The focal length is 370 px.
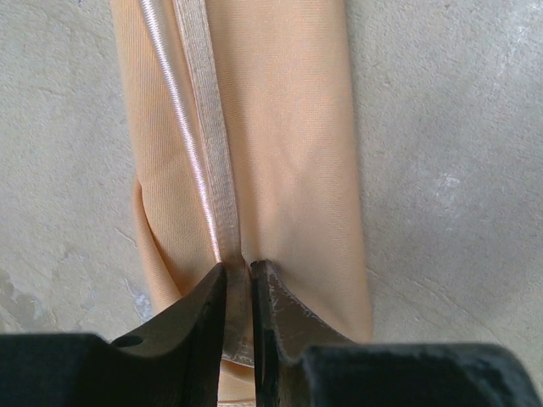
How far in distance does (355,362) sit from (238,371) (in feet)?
0.416

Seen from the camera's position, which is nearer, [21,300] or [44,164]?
[44,164]

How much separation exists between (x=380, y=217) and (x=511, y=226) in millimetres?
46

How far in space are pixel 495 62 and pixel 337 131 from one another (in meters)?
0.052

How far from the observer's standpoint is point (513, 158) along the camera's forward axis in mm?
124

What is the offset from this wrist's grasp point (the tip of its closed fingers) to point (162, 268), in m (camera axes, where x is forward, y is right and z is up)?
(0.001, -0.034, 0.000)

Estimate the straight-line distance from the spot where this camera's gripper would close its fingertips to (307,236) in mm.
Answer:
29

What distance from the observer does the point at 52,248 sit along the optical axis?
171 millimetres

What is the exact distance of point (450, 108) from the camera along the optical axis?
121 mm

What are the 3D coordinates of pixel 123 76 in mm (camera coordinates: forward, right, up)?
(131, -54, 46)

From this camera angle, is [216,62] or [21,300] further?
[21,300]

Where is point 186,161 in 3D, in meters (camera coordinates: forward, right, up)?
(0.136, -0.032, 0.016)

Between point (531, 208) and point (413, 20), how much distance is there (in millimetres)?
77

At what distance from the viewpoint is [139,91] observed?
130 millimetres

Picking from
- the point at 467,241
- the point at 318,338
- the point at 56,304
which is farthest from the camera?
the point at 56,304

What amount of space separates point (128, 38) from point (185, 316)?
96 millimetres

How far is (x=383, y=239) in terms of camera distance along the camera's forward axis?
5.60 inches

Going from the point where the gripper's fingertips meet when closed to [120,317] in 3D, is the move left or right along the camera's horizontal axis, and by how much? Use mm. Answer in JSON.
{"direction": "left", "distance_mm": 65}

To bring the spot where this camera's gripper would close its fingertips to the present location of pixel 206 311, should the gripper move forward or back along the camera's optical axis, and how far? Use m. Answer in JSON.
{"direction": "back", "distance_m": 0.055}

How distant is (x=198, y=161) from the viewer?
5.27 inches

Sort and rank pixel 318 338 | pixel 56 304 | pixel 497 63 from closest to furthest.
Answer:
pixel 318 338 < pixel 497 63 < pixel 56 304

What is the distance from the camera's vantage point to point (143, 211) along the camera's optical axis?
0.476 feet

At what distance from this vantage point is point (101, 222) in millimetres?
161

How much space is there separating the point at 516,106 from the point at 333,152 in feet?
0.194

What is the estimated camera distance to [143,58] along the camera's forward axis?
0.125 m

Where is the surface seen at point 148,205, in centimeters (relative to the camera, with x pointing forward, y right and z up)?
(14.1, -4.8, -0.1)

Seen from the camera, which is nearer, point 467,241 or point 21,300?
point 467,241
